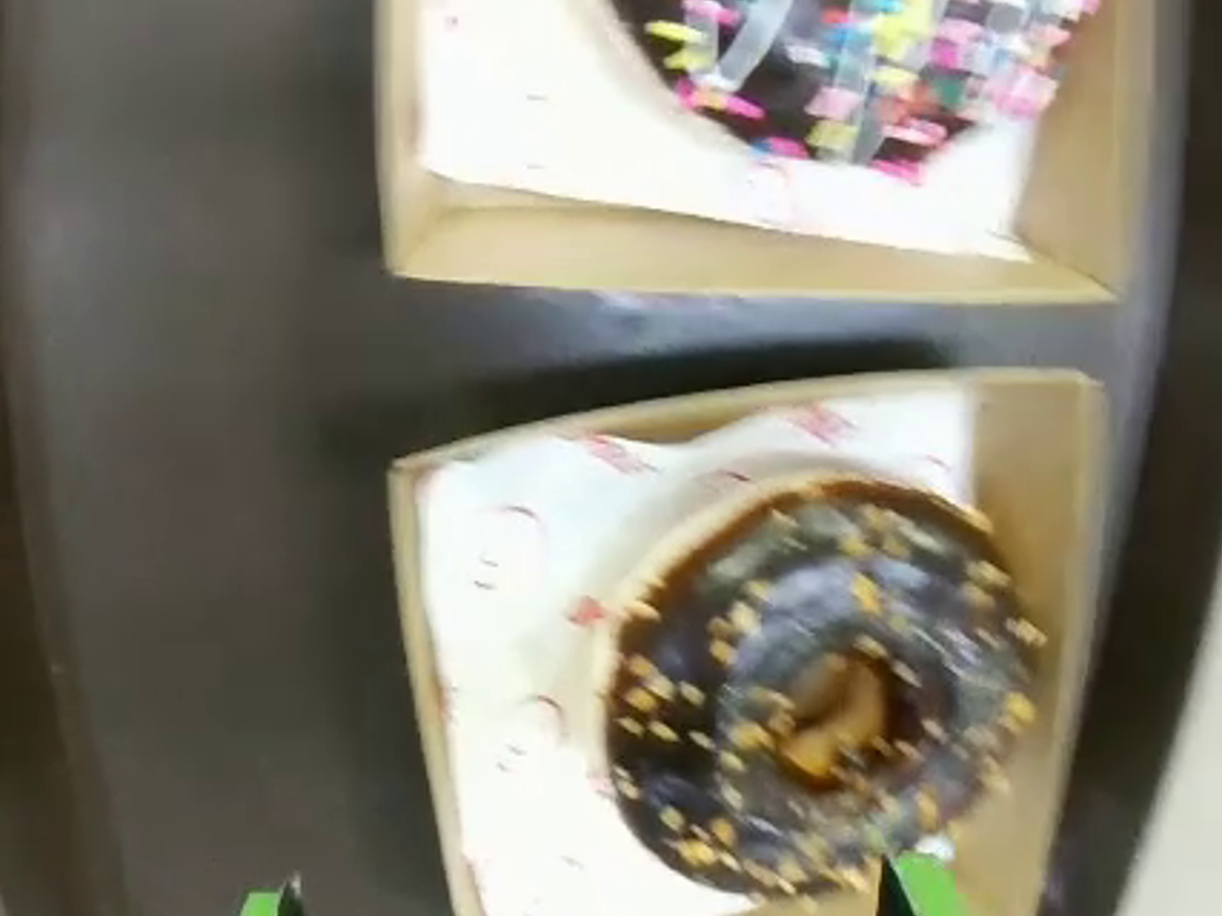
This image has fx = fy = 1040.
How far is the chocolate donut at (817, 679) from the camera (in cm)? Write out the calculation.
Physical span ≈ 8.9 cm
Edges: (616, 792), (1010, 581)
Apparent span = √((1010 − 616)² + (792 − 581)²) = 447 px
Distance = focal length × physical span / apparent span = 1040 × 8.9 / 447 = 20.7 cm
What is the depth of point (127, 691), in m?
0.205
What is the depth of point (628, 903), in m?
0.231
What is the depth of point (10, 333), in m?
0.175
